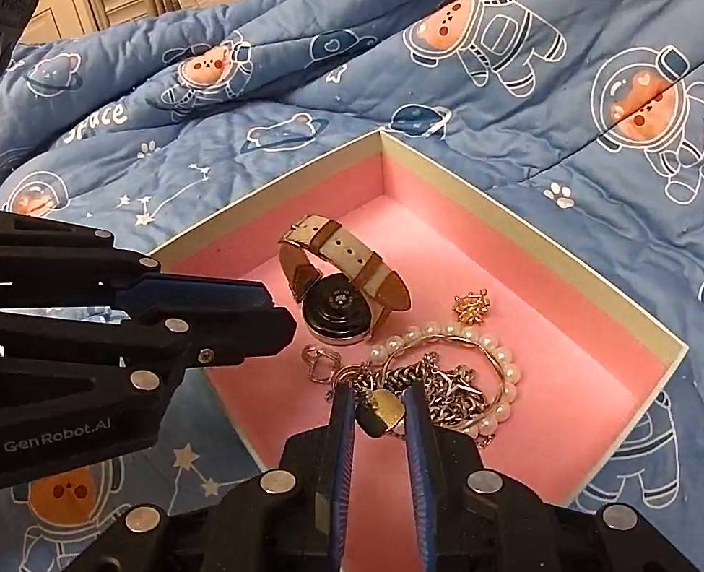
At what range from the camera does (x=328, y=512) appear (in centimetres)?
7.7

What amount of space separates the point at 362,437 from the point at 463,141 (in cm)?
21.8

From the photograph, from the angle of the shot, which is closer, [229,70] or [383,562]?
[383,562]

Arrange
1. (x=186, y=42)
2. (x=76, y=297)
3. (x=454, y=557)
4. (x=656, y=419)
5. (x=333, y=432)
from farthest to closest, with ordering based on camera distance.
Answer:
(x=186, y=42) → (x=656, y=419) → (x=76, y=297) → (x=333, y=432) → (x=454, y=557)

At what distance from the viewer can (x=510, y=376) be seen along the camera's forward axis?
0.19m

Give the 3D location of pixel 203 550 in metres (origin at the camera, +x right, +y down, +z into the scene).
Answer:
(-0.027, 0.048, 0.067)

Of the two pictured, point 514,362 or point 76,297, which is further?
point 514,362

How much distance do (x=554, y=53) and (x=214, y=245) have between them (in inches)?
9.31

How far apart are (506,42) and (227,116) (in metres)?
0.23

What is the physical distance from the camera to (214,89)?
332 millimetres

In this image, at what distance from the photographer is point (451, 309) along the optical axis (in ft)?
0.72

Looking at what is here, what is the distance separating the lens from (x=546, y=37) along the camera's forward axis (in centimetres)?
22.8

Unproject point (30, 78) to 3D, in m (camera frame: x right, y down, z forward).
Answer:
(-0.294, -0.185, 0.291)

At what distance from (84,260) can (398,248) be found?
0.552ft

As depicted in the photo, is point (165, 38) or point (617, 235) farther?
point (165, 38)

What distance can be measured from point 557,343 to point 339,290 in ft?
0.37

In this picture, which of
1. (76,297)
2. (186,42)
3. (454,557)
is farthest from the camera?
(186,42)

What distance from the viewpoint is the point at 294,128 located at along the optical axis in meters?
0.33

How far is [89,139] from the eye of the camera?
0.32 meters

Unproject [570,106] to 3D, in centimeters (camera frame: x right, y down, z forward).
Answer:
(14.1, -11.7, 24.7)

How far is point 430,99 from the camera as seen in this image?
300 millimetres

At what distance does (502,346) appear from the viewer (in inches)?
7.99

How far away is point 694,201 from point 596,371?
0.14 m
